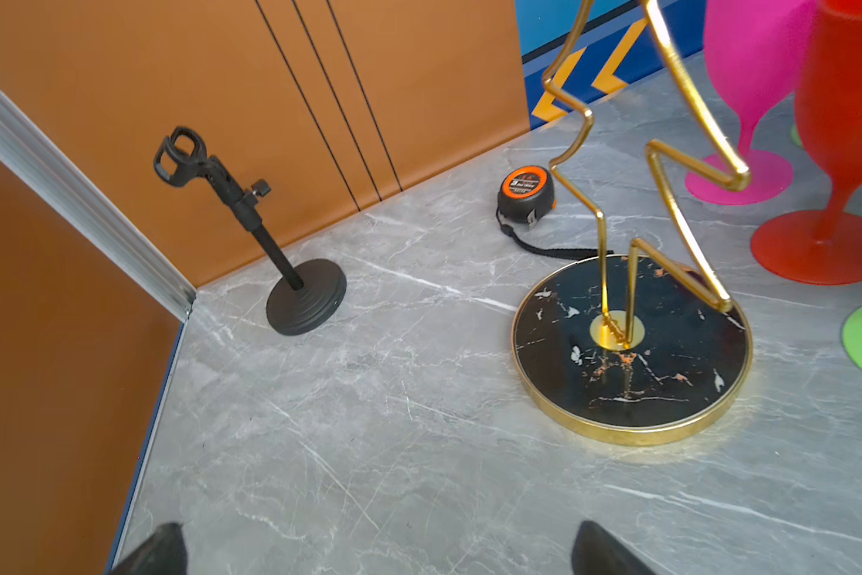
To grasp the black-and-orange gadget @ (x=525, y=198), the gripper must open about 5.8 centimeters.
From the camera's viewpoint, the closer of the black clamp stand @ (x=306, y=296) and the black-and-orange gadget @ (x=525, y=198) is the black-and-orange gadget.
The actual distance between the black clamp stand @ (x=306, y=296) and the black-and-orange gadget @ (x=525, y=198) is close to 26.8 centimeters.
